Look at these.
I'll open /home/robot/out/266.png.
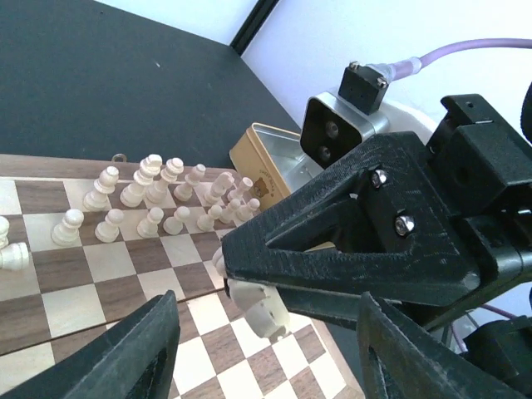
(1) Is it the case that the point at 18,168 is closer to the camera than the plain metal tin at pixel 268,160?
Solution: Yes
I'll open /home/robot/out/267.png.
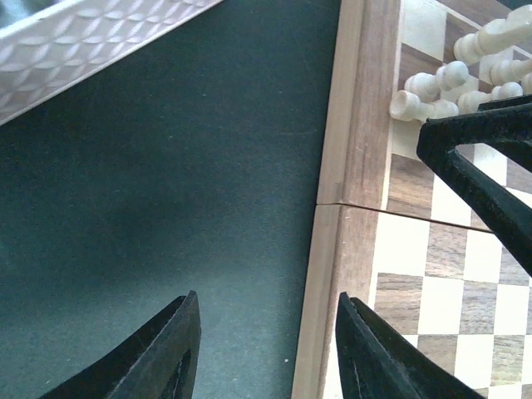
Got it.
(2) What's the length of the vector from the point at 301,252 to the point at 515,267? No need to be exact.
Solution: 0.14 metres
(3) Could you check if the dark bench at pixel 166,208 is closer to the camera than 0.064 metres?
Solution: No
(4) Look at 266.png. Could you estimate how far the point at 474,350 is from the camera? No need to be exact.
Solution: 0.37 metres
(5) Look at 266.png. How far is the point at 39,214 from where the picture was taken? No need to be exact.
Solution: 0.22 metres
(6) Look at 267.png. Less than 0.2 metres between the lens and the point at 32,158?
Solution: Yes
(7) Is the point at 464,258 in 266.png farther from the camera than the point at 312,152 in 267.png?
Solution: No
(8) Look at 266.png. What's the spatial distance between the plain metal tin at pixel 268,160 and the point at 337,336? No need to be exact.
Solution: 0.23 metres
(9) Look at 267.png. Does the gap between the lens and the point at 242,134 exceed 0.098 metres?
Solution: Yes
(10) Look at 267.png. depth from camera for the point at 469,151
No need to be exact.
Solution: 0.18 metres
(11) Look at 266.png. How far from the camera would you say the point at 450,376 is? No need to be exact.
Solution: 0.05 metres
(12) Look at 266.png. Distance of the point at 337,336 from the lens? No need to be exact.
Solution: 0.37 metres
